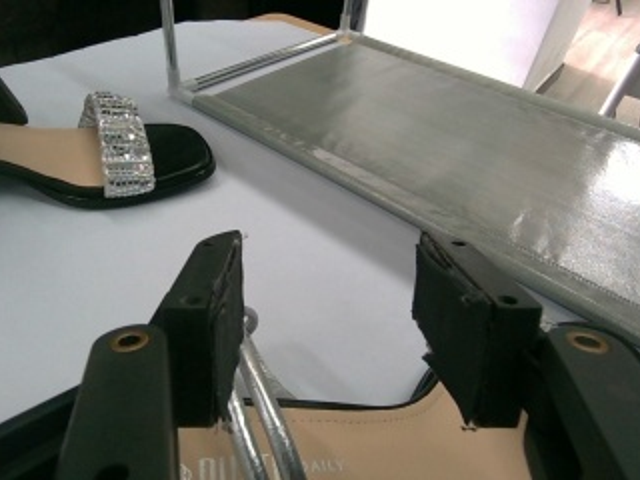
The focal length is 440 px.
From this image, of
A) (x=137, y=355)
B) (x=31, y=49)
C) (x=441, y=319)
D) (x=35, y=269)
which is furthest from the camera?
(x=31, y=49)

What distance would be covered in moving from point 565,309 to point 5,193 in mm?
361

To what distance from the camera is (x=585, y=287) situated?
26.8cm

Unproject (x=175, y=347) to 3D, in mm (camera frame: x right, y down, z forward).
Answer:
(-24, 18, 70)

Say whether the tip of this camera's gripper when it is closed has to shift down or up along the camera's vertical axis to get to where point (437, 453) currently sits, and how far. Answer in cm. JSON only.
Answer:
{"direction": "down", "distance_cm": 7.3}

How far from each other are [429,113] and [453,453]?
319 mm

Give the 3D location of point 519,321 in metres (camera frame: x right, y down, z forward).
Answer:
(0.032, 0.013, 0.071)

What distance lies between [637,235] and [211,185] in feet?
0.973

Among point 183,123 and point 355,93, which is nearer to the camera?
point 183,123

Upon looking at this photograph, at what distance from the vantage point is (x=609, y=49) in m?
2.014

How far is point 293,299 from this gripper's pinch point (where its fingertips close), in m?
0.133

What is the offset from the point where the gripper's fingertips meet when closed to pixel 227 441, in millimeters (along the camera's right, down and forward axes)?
(-30, 55, 19)

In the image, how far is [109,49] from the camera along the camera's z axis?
1.510 ft

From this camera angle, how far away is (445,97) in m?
0.437

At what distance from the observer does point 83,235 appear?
0.260 meters

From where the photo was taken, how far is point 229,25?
54.2 cm

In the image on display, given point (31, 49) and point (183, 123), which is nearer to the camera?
point (183, 123)

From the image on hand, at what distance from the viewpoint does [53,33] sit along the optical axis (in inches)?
42.45

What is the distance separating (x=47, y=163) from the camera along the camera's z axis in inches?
10.73

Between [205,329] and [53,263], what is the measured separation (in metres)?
0.219

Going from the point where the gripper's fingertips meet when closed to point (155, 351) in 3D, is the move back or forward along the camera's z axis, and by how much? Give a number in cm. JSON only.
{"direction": "back", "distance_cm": 4.9}

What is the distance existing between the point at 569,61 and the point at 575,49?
0.171m

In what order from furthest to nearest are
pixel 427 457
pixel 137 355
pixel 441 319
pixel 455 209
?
pixel 455 209 → pixel 427 457 → pixel 441 319 → pixel 137 355

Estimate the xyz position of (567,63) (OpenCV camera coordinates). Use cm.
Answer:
(101.2, -72.9, 184.2)

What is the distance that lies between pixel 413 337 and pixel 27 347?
0.637 ft

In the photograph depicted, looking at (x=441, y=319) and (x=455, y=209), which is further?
(x=455, y=209)

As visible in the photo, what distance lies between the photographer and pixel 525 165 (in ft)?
1.185
